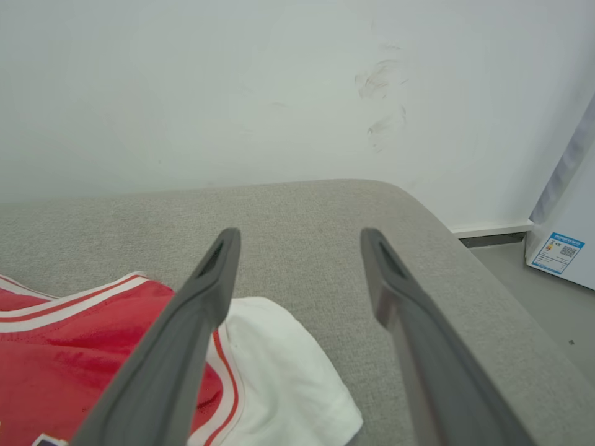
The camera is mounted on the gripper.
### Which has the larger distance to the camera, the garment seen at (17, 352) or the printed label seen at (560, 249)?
printed label

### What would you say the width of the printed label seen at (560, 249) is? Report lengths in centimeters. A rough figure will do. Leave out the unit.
7

